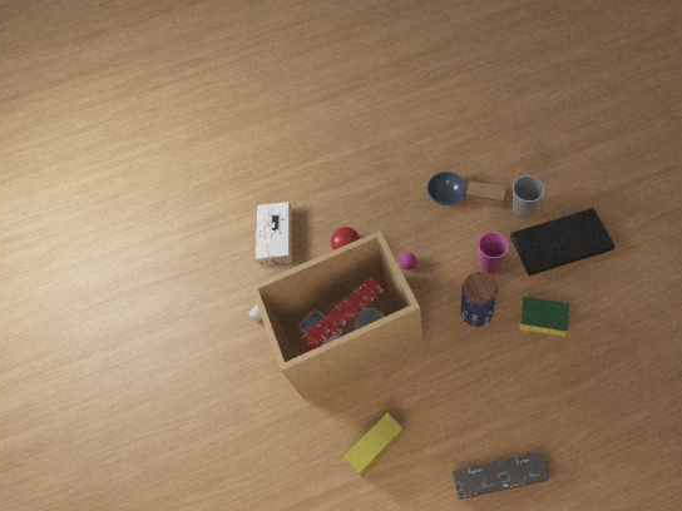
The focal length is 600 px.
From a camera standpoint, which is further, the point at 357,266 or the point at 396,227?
the point at 396,227

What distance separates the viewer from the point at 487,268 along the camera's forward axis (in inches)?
56.09

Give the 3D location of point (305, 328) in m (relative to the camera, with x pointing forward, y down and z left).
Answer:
(1.454, 0.174, 0.083)

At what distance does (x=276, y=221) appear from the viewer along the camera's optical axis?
1.564 metres

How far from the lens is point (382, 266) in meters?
1.418

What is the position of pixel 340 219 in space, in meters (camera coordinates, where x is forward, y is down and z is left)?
(1.586, -0.095, 0.001)

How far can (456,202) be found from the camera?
1523 millimetres

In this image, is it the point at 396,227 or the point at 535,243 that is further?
the point at 396,227

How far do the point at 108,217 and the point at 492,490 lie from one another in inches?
47.58

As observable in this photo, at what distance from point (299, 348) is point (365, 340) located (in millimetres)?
256

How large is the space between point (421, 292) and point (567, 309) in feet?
1.121

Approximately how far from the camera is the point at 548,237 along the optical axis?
4.746ft

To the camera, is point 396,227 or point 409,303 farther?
point 396,227

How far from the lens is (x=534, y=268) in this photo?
141.5 centimetres

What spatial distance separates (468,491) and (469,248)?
568mm

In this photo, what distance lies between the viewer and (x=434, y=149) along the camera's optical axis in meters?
1.646

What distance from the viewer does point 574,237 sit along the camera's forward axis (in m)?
1.436
